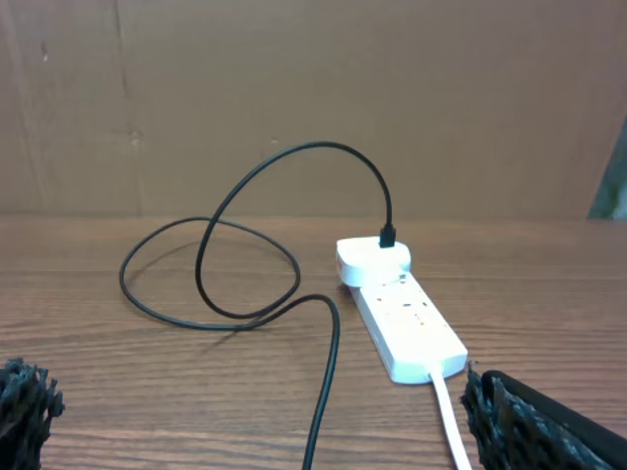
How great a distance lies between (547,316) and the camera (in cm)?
44.5

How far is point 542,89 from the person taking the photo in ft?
1.92

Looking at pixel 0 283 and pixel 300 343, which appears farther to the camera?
pixel 0 283

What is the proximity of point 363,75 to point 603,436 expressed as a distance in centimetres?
54.0

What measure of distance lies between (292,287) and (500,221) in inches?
14.07

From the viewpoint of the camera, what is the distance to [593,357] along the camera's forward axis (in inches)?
15.50

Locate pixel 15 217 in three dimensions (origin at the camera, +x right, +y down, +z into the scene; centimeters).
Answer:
(-43.6, -2.6, 58.4)

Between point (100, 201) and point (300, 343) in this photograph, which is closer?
point (300, 343)

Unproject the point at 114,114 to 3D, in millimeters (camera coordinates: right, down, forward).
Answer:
(-266, -161, 551)

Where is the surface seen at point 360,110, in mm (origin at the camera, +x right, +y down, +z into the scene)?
(60, -163, 576)

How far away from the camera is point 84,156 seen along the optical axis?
570 millimetres

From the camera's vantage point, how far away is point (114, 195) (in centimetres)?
59.9

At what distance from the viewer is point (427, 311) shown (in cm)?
40.0

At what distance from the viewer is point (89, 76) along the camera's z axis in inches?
20.73

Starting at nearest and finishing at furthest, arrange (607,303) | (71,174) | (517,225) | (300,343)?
1. (300,343)
2. (607,303)
3. (71,174)
4. (517,225)

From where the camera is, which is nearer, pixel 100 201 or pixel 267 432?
pixel 267 432

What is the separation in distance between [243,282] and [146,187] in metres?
0.24

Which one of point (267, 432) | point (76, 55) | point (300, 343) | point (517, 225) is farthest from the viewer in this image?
point (517, 225)

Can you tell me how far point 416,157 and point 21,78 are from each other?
0.54m

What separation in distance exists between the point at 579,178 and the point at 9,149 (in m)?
0.80

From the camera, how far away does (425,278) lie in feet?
1.63

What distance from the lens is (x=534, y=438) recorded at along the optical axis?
0.265ft

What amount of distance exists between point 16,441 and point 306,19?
540 millimetres
